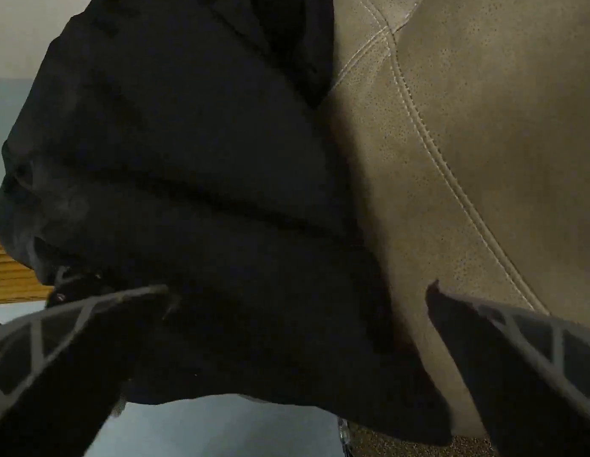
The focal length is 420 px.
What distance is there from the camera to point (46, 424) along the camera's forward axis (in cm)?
7.3

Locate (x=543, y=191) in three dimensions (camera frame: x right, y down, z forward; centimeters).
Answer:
(11.1, -1.5, 17.6)

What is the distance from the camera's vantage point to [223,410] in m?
1.112

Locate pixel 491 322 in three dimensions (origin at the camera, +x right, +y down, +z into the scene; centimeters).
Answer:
(4.2, 2.0, 8.7)

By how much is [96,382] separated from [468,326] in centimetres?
8.6

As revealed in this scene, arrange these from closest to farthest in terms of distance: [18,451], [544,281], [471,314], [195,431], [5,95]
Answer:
[18,451] < [471,314] < [544,281] < [195,431] < [5,95]

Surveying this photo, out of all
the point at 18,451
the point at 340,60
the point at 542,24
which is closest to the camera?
the point at 18,451

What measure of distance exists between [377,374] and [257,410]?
1.000 m

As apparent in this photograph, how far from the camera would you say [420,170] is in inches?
9.24

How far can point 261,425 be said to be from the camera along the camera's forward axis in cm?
113.4

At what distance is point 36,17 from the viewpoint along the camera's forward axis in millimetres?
1095

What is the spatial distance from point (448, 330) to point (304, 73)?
250 millimetres

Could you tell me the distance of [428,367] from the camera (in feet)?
0.852

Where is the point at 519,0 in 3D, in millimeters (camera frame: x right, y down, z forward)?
(102, -101, 167)

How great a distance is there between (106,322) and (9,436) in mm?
33

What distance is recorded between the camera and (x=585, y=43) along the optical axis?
146 millimetres

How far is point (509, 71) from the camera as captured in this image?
17.8 centimetres

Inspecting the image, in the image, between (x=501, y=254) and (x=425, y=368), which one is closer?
(x=501, y=254)

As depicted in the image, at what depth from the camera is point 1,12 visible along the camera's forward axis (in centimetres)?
104.0

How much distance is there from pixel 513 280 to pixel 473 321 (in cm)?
12.5

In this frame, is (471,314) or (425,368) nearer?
(471,314)

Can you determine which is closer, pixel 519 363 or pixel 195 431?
pixel 519 363

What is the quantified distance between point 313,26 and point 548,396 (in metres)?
0.299
